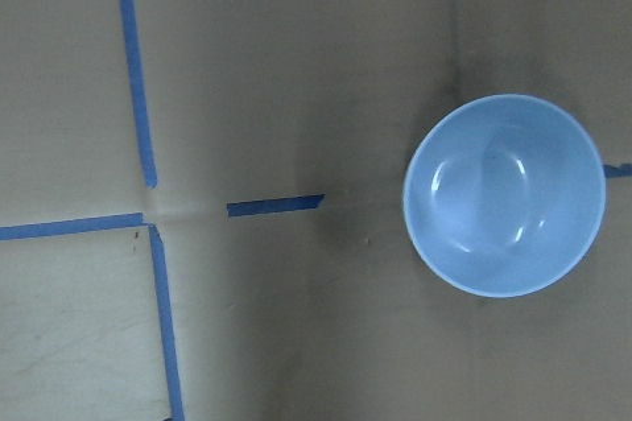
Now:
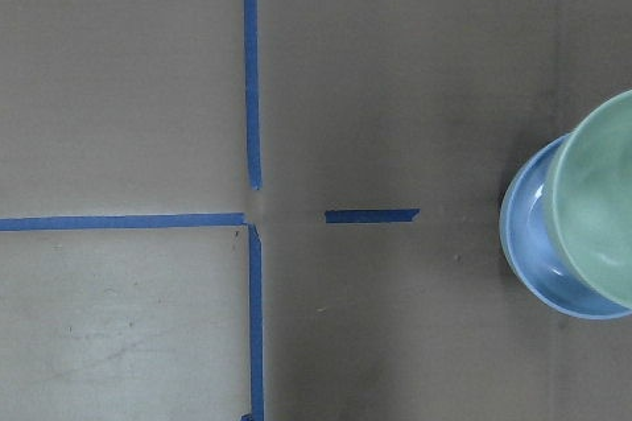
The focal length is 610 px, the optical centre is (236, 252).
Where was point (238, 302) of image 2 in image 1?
[145, 306]
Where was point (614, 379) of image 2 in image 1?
[538, 351]
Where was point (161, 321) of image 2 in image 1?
[68, 331]
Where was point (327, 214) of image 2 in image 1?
[229, 207]
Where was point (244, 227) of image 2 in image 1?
[144, 227]
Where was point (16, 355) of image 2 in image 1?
out of view
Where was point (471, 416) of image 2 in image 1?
[396, 401]
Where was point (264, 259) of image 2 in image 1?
[168, 259]
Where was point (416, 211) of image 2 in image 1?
[321, 197]
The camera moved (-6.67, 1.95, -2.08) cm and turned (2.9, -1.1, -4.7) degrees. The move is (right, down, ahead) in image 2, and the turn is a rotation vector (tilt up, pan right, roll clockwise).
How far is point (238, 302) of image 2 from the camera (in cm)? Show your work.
In image 1: (145, 306)
Lens distortion: small
With the camera's turn undone = (145, 306) rotated by (-2.9, 1.1, 4.7) degrees = (151, 330)
Parallax in x = 151 − 238 = -87 px
Pixels from centre = 151 − 236 = -85 px
Depth = (focal length × move right − pixels from centre × move ahead) ÷ parallax = (610 × (-6.67) − (-85) × (-2.08)) ÷ (-87) = (-4068.7 − 176.8) ÷ (-87) = -4245.5 ÷ (-87) = 48.8 cm
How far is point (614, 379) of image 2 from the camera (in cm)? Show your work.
In image 1: (538, 351)
Lens distortion: small
With the camera's turn undone = (538, 351) rotated by (-2.9, 1.1, 4.7) degrees = (545, 410)
Parallax in x = 545 − 614 = -69 px
Pixels from centre = 545 − 236 = 309 px
Depth = (focal length × move right − pixels from centre × move ahead) ÷ parallax = (610 × (-6.67) − 309 × (-2.08)) ÷ (-69) = (-4068.7 − (-642.72)) ÷ (-69) = -3425.98 ÷ (-69) = 49.7 cm
